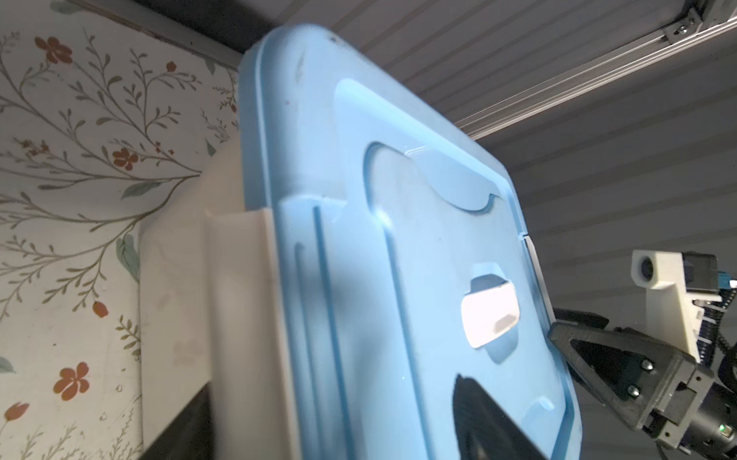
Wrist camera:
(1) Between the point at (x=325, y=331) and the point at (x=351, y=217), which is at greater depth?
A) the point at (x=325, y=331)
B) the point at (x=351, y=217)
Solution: B)
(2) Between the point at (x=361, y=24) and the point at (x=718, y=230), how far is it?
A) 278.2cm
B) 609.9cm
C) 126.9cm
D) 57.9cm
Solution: D)
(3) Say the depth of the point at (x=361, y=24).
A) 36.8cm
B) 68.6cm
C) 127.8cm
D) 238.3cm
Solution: A)
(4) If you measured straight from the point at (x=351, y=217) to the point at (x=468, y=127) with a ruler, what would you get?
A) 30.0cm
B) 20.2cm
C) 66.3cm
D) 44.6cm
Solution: C)
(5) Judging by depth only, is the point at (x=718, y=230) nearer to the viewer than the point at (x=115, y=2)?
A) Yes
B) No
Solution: B)
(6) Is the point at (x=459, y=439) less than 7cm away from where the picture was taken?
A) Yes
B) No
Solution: B)
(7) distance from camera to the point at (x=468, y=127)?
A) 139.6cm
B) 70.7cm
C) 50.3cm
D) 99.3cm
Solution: B)
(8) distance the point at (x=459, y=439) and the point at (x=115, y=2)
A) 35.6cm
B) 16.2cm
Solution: A)
